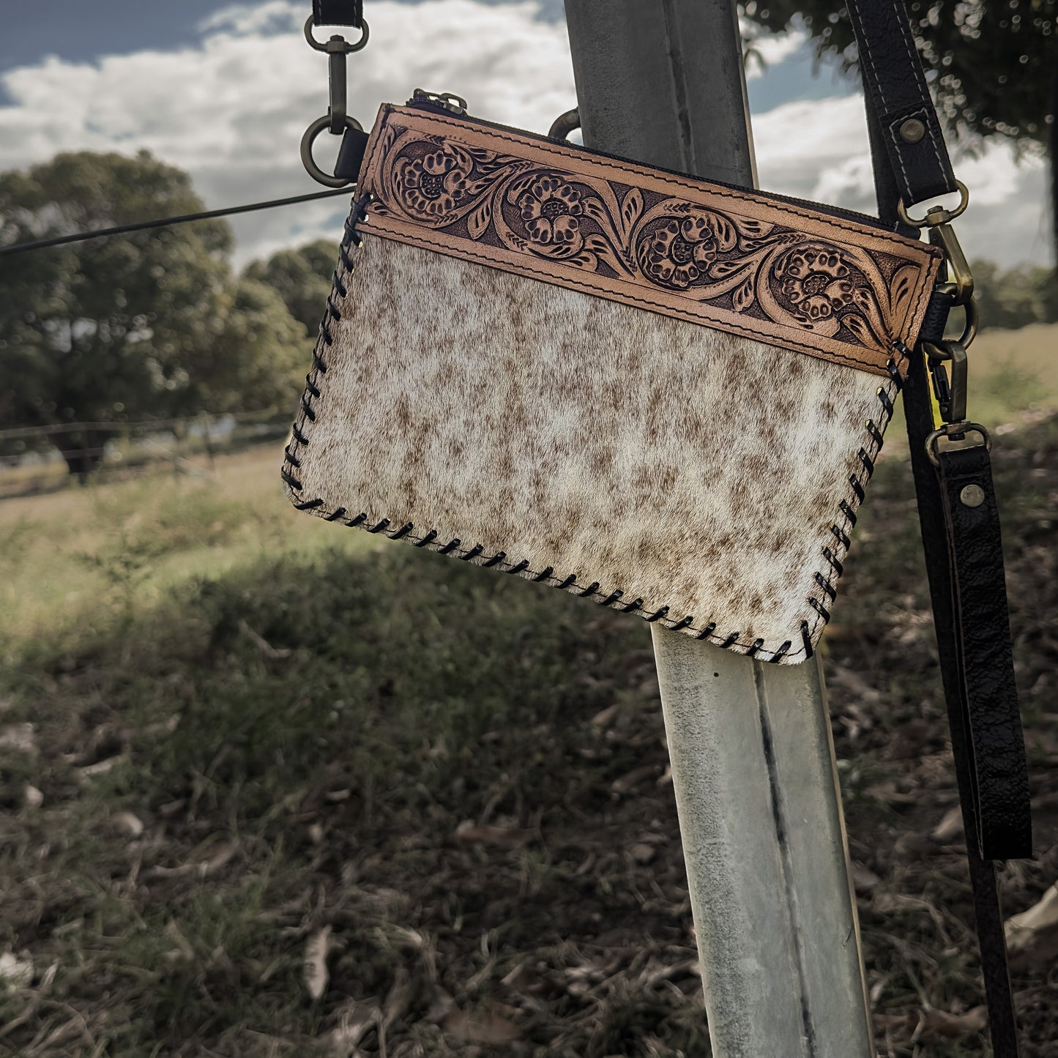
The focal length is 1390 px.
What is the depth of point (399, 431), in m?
0.590
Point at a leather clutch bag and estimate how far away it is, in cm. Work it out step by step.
Position in the image: (606, 375)
Opposite edges: (332, 296), (876, 455)
Apparent size = sqrt((876 - 332)**2 + (455 - 296)**2) = 567 px
Real size ~ 23.5 cm
Distance from the camera = focal length * real size / apparent size = 1390 * 23.5 / 567 = 57.6 cm
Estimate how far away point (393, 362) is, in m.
0.588
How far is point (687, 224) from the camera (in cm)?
57.1
